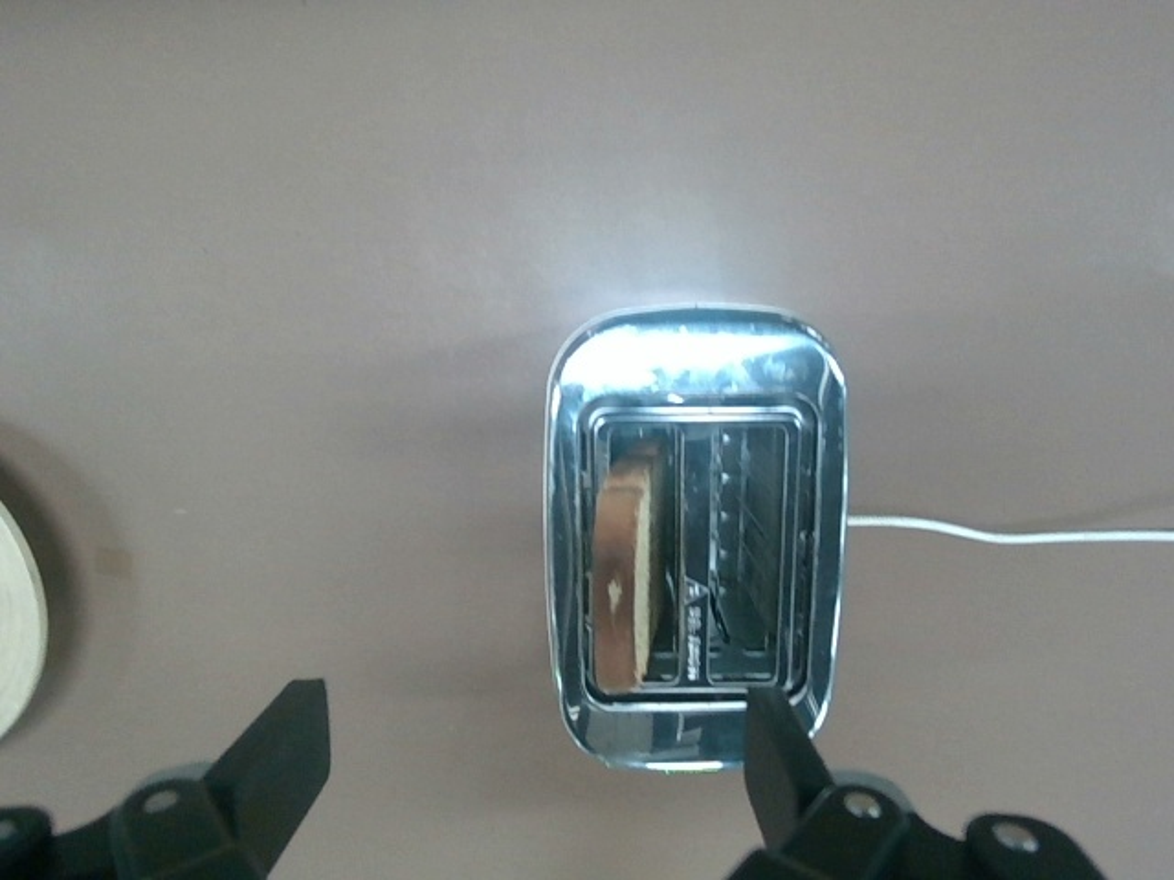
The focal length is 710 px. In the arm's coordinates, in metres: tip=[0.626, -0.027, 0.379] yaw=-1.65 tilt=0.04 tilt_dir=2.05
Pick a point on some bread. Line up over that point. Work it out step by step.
Bread: at (630, 505)
Going straight down, the gripper lands at: (581, 505)
Offset right in the image ≈ 0.023 m
Offset up in the image ≈ 0.009 m
Image right, in the arm's axes = (cos(yaw), sin(yaw)) = (cos(-1.65), sin(-1.65)) = (-0.079, -0.997)
Image up, in the arm's axes = (-sin(yaw), cos(yaw)) = (0.997, -0.079)
Move = offset right × image right + offset up × image up = 0.023 × (-0.079, -0.997) + 0.009 × (0.997, -0.079) = (0.007, -0.024) m
Target = tip + move = (0.626, -0.027) + (0.007, -0.024) = (0.633, -0.051) m
Length of the move = √(0.007² + (-0.024)²) = 0.025 m
Lined up before moving (within 0.02 m)? 0.025 ≥ 0.02, so no
